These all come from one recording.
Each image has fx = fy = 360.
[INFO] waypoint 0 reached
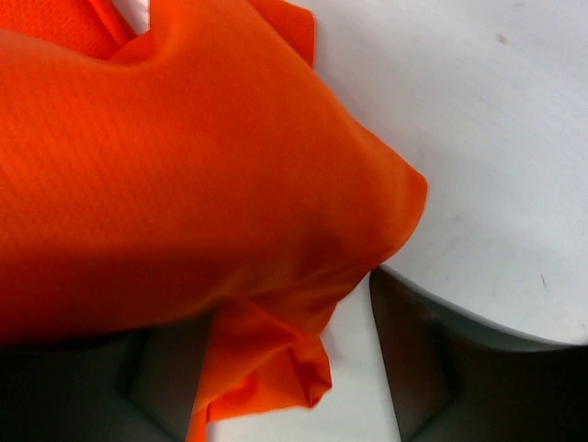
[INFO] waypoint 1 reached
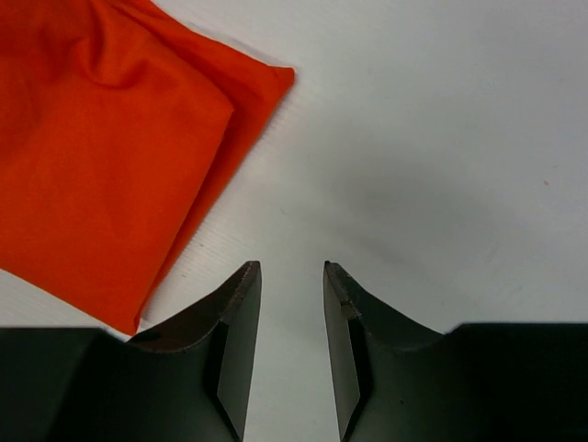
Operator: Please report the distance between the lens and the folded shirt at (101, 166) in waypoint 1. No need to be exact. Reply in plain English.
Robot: Looking through the camera, the folded shirt at (101, 166) in waypoint 1 is about 22 cm away.
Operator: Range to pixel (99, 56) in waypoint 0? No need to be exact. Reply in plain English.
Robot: The distance between the camera and pixel (99, 56) in waypoint 0 comes out to 12 cm.
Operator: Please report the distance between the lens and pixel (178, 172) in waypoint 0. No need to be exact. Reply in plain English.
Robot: Pixel (178, 172) in waypoint 0 sits 9 cm from the camera.
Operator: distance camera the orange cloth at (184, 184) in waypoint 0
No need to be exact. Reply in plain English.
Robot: Measured from the camera, the orange cloth at (184, 184) in waypoint 0 is 10 cm away.
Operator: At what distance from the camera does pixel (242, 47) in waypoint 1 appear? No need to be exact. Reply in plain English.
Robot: By my estimate, pixel (242, 47) in waypoint 1 is 22 cm from the camera.
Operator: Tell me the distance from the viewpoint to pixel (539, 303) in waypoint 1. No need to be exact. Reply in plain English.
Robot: The depth at pixel (539, 303) in waypoint 1 is 25 cm.
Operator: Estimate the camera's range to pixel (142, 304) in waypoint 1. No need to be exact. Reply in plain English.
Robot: Measured from the camera, pixel (142, 304) in waypoint 1 is 25 cm away.
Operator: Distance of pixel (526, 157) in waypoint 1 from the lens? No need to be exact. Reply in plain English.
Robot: Seen from the camera, pixel (526, 157) in waypoint 1 lies at a depth of 23 cm.
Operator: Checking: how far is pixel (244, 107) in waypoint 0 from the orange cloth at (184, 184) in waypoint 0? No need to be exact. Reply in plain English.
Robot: The straight-line distance between pixel (244, 107) in waypoint 0 and the orange cloth at (184, 184) in waypoint 0 is 3 cm.
